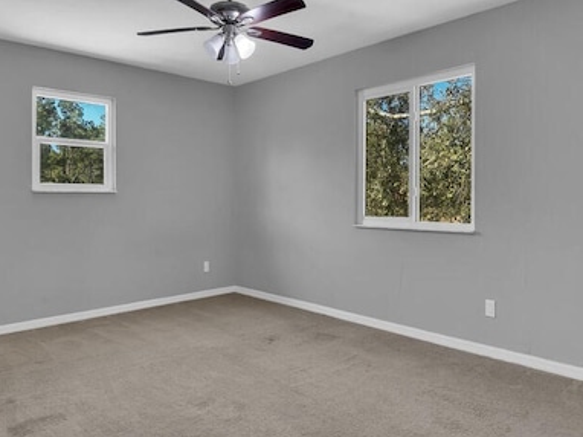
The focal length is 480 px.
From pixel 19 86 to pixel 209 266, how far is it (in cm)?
288

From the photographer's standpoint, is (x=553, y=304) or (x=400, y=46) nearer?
(x=553, y=304)

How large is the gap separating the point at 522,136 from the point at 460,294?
1.33m

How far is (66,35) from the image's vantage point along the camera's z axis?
4.21 m

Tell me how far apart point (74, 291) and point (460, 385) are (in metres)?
3.70

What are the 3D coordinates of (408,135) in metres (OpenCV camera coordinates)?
(1.07, -0.77, 4.43)

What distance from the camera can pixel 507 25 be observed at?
12.0ft

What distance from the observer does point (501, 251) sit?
374cm

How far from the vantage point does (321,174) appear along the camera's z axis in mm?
5150

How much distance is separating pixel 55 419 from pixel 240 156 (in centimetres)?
402

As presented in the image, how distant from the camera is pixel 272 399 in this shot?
2.97 meters

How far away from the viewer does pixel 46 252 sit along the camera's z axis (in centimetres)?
462

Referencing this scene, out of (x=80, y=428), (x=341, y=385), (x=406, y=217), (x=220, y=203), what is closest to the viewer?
(x=80, y=428)

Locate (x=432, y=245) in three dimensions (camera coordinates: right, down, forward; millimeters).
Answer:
(1215, 227, 4173)

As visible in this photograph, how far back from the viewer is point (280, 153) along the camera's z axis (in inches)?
221

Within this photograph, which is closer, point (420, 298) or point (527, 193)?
point (527, 193)

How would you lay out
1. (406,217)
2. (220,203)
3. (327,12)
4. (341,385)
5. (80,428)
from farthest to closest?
(220,203) → (406,217) → (327,12) → (341,385) → (80,428)

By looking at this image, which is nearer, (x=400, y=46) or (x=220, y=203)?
(x=400, y=46)

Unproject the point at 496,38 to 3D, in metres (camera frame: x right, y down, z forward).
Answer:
(1.59, -1.39, 3.73)

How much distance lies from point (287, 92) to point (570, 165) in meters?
3.10

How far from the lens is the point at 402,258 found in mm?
4397

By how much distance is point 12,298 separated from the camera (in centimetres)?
441

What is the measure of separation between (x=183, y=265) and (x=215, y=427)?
3299mm
